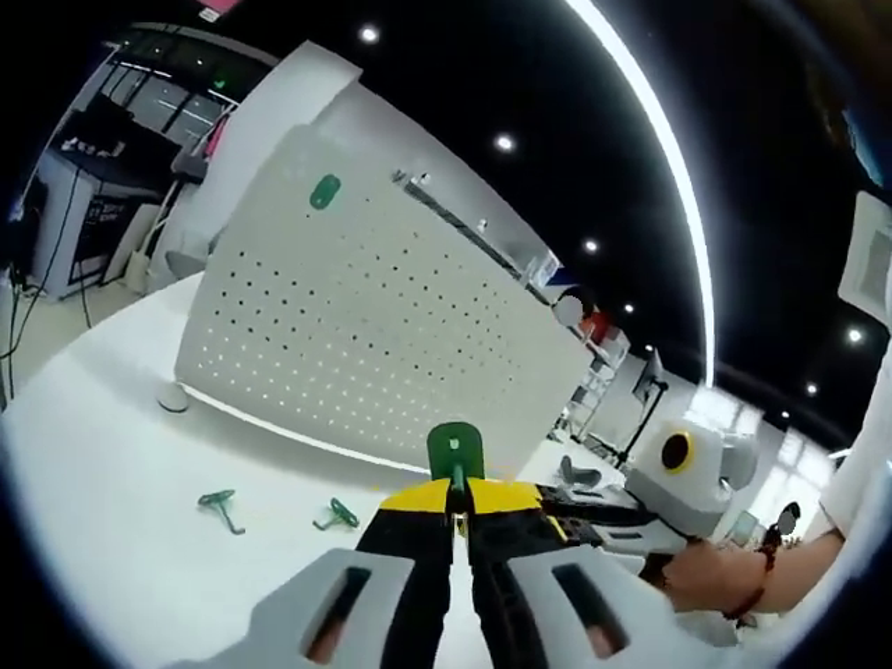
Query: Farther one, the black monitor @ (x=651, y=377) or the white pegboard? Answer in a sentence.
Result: The black monitor lies farther out.
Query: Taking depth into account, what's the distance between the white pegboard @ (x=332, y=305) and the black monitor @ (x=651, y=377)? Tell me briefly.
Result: Close to 87.7 in.
